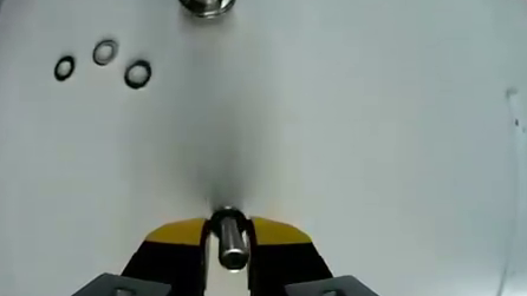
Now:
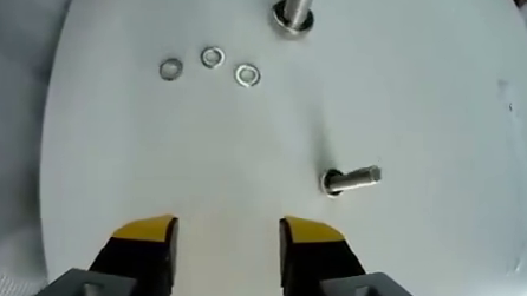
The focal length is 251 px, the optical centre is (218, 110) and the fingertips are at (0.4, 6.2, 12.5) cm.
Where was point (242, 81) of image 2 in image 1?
[133, 81]
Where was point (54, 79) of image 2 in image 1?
out of view
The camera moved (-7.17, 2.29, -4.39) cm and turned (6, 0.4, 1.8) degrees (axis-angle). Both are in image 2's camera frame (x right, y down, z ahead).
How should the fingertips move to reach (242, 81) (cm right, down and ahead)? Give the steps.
In image 1: (133, 81)
Lens distortion: small
Corrected for the turn = (133, 81) rotated by (-6, -0.4, -1.8) degrees = (131, 110)
Disparity in x = 131 - 242 = -111 px
Pixels from centre = 131 - 218 = -87 px
Depth = (focal length · move right - pixels from centre · move ahead) / disparity = (251 · (-7.17) - (-87) · (-4.39)) / (-111) = (-1799.67 - 381.93) / (-111) = -2181.6 / (-111) = 19.7 cm
Right of the camera = (x - centre x) · depth / focal length = (242 - 218) · 19.7 / 251 = 1.9 cm
Down from the camera = (y - centre y) · depth / focal length = (81 - 110) · 19.7 / 251 = -2.3 cm
Offset = (right, down, depth) - fingertips = (1.9, -2.3, 19.7) - (0.4, 6.2, 12.5) = (1.5, -8.5, 7.2) cm
Is that point where the fingertips would close? no
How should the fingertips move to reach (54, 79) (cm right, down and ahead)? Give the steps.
In image 1: out of view, so can't triangulate
Depth ≈ 19.8 cm
Right of the camera ≈ -15.3 cm
Down from the camera ≈ -2.9 cm
Offset = (right, down, depth) - fingertips = (-15.3, -2.9, 19.8) - (0.4, 6.2, 12.5) = (-15.7, -9.1, 7.3) cm
Is that point where the fingertips would close? no
